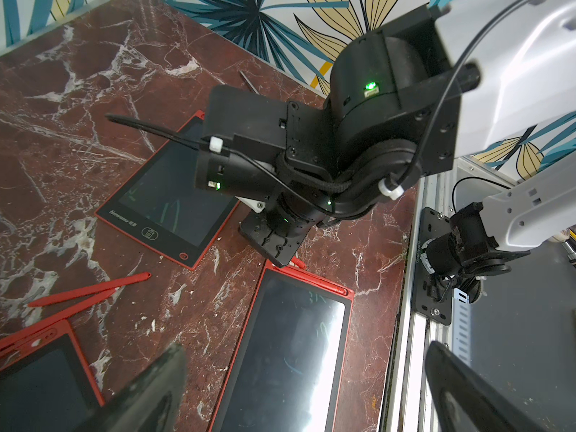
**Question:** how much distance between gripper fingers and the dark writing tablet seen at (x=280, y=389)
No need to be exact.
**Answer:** 255 mm.

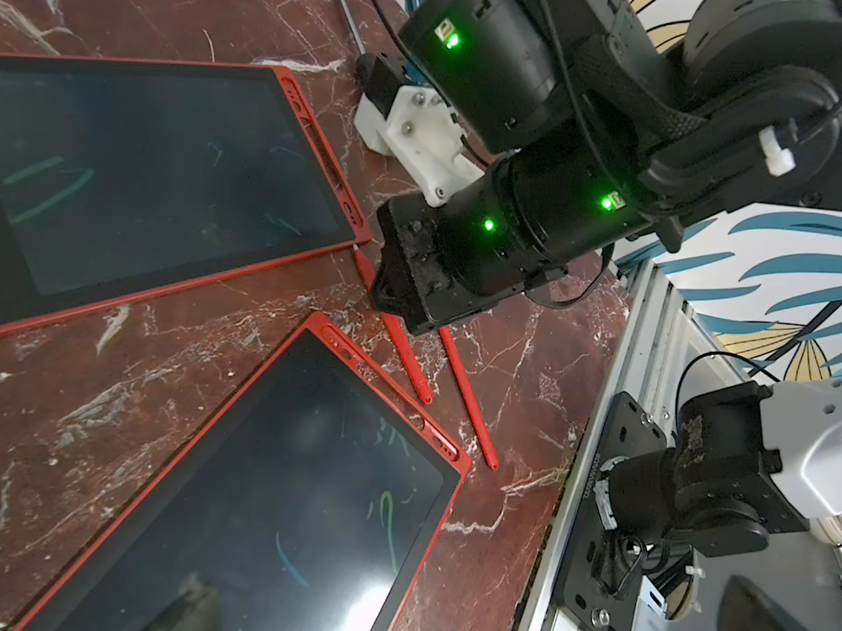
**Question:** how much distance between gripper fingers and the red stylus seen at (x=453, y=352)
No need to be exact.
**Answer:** 287 mm.

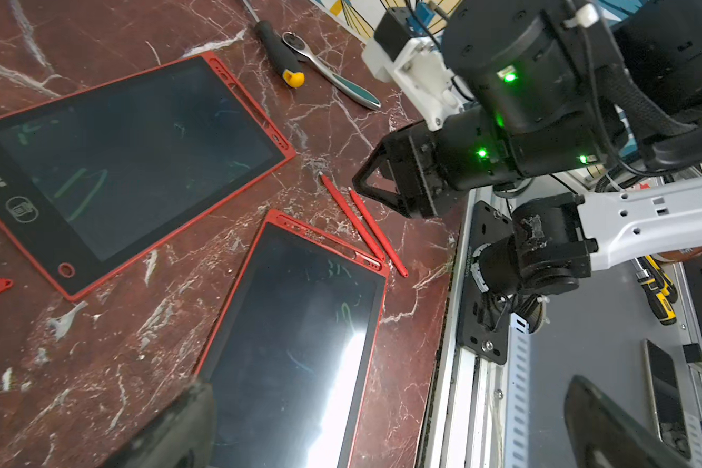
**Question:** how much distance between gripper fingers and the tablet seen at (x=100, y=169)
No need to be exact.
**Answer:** 316 mm.

